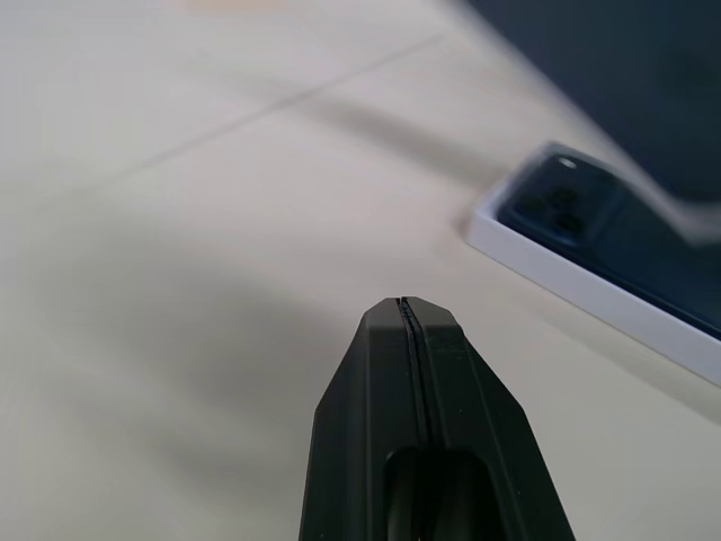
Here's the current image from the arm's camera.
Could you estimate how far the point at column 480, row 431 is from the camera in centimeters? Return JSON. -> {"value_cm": 6.0}
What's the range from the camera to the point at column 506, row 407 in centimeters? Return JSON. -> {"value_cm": 6.5}
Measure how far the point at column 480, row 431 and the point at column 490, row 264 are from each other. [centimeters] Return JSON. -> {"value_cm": 14.7}
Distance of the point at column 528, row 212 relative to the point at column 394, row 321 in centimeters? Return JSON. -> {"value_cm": 14.5}
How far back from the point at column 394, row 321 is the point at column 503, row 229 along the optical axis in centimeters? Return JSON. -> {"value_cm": 11.6}
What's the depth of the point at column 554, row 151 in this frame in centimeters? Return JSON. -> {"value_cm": 23.2}
